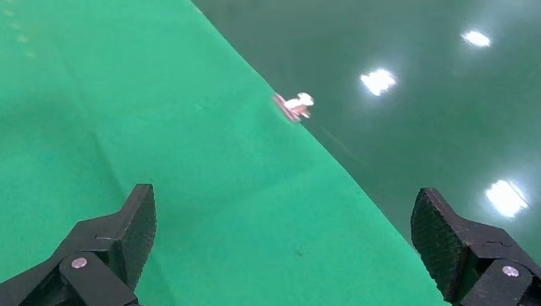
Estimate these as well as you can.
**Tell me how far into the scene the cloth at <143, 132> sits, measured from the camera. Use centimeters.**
The depth is 72.5cm.

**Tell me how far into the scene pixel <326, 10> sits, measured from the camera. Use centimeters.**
The depth is 94.9cm.

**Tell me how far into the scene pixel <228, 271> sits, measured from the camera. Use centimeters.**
The depth is 56.0cm.

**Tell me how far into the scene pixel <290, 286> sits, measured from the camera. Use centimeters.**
The depth is 54.6cm.

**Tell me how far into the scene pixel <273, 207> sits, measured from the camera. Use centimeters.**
The depth is 62.1cm.

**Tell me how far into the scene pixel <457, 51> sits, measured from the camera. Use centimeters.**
The depth is 85.2cm.

